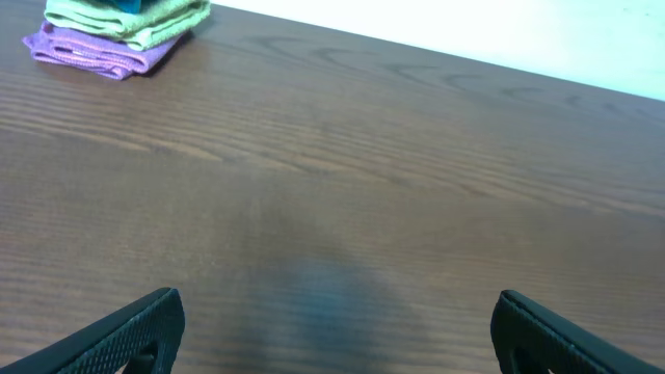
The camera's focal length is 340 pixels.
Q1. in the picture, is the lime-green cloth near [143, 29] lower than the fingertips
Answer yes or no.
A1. No.

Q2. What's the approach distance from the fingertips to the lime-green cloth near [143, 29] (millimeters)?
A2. 322 mm.

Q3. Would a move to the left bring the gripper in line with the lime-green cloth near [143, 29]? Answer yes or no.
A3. Yes.

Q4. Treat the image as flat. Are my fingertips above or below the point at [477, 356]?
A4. Above.

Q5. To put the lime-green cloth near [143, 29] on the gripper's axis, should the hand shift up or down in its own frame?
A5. Up.

